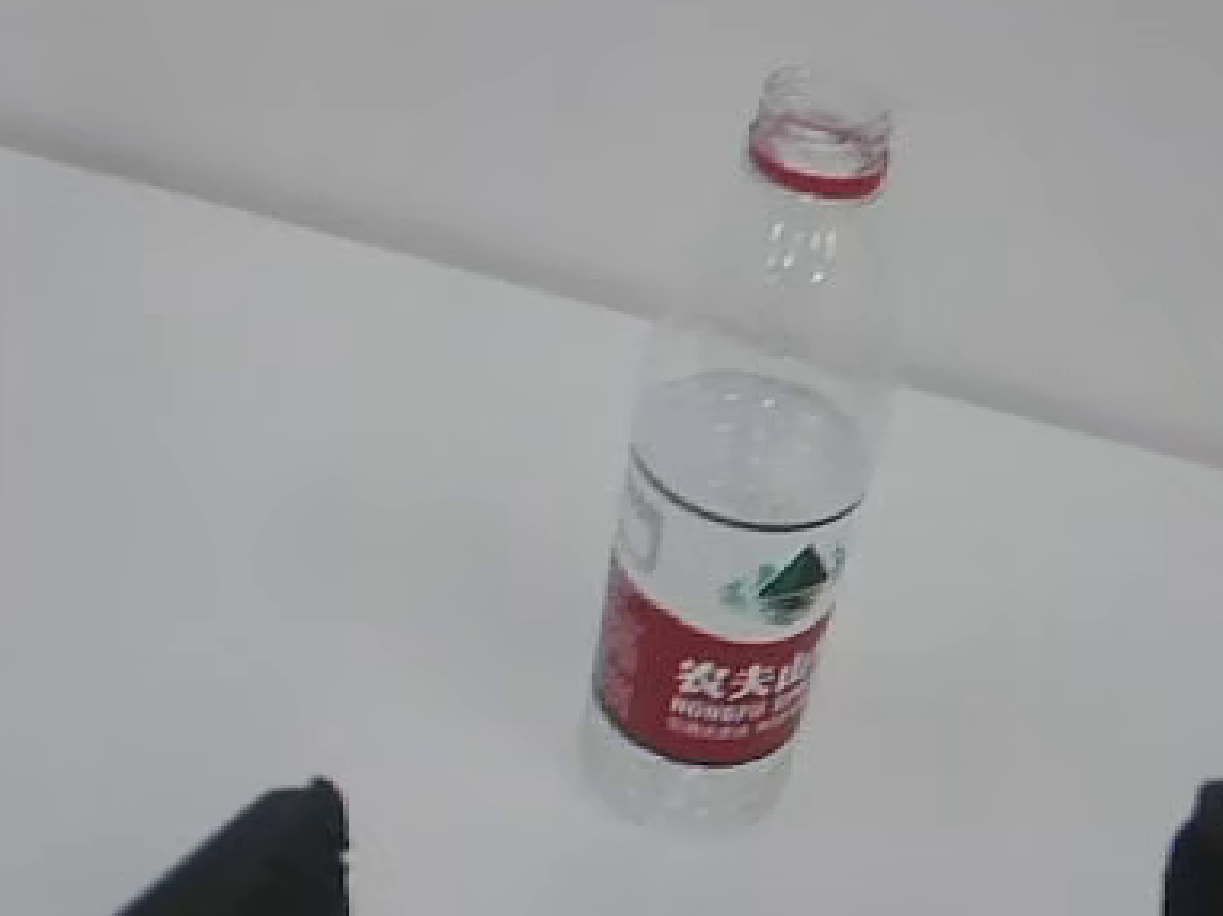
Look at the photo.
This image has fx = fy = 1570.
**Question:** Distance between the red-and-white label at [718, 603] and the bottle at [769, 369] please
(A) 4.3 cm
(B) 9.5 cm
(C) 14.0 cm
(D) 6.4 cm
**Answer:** D

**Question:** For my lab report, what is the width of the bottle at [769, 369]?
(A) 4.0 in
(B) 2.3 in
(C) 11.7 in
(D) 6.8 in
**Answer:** B

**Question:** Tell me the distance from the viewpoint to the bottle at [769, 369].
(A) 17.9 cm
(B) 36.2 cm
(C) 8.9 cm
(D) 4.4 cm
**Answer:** B

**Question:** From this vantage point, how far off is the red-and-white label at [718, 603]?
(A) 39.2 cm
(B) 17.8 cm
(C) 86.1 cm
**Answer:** A

